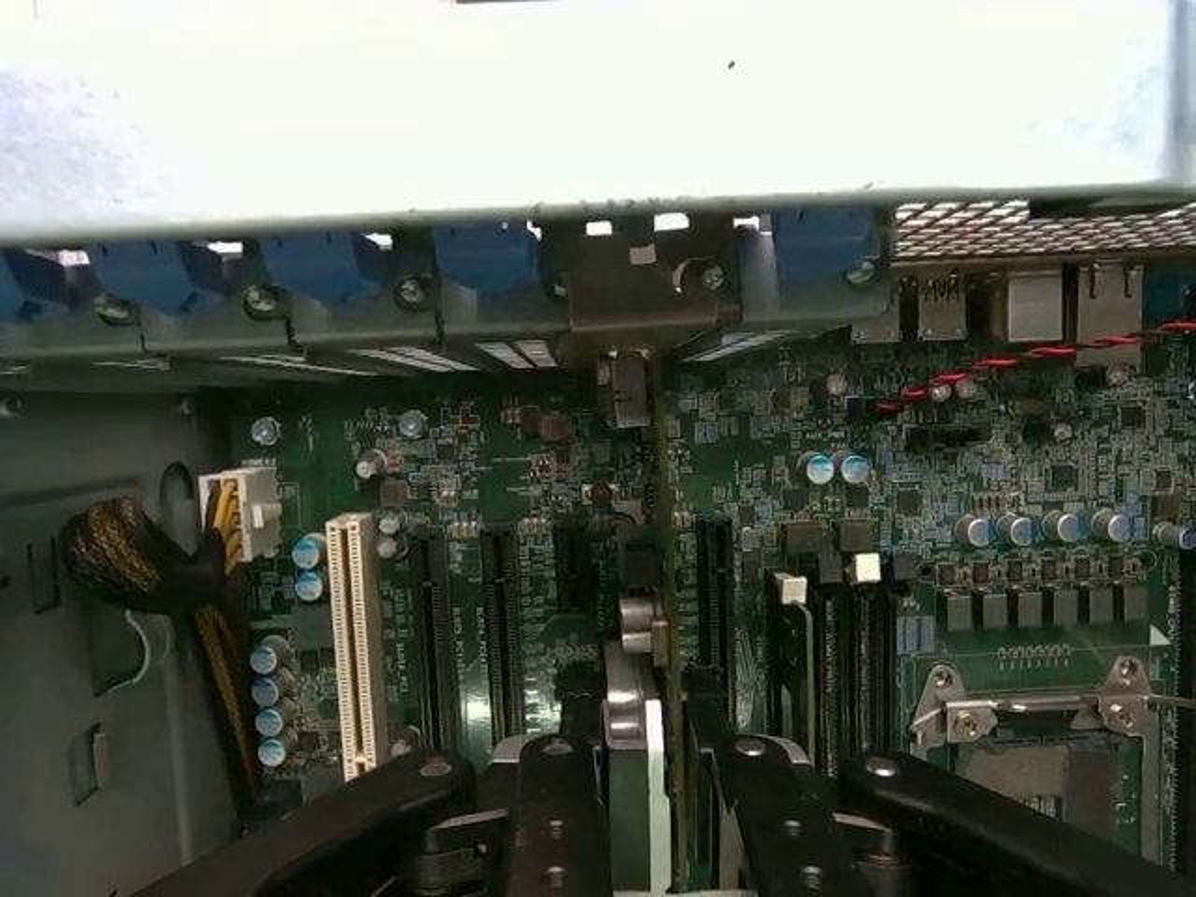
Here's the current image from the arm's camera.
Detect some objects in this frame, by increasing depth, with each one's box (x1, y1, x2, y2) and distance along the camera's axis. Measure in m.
- black yellow power cable: [62, 482, 260, 807], 0.142 m
- green motherboard: [232, 338, 1196, 861], 0.214 m

